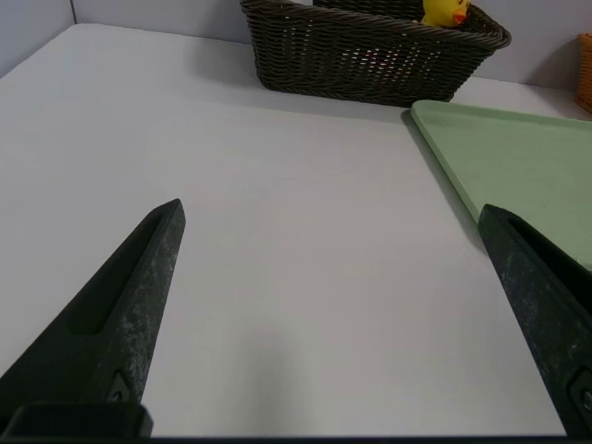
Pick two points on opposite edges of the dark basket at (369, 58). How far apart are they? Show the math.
Physical size ≈ 25.6 cm
Edges: (253, 53), (493, 53)
Apparent size = 493 - 253 = 240 px
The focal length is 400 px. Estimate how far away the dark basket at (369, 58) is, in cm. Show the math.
Depth = focal length · physical size / apparent size = 400 · 25.6 / 240 = 42.7 cm
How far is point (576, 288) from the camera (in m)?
0.088
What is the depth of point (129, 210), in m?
0.269
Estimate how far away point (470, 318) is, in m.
0.240
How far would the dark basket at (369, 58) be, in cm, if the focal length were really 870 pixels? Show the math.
Depth = focal length · physical size / apparent size = 870 · 25.6 / 240 = 92.8 cm
